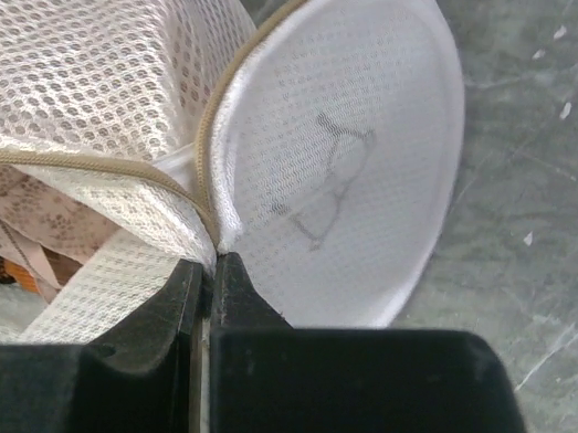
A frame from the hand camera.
How far back from the lens is the point at (181, 111) (cm)? Round it.
14
How far would I have to move to get from the point at (161, 192) to the point at (33, 367) in a straight line (cm)? Round it.
10
distance camera the point at (33, 367)
Report lengths in cm. Round it.
3
Tell me how far into the scene the point at (193, 214) sits, measured from the camera. Report lengths in cm. Round it.
13
farther from camera: the point at (516, 315) or the point at (351, 215)?
point at (516, 315)
Compute the depth of the point at (161, 192) in camera coordinates. Report lengths in cm. Round it.
13
How far back from the lens is the point at (18, 98) (cm)? Round it.
13
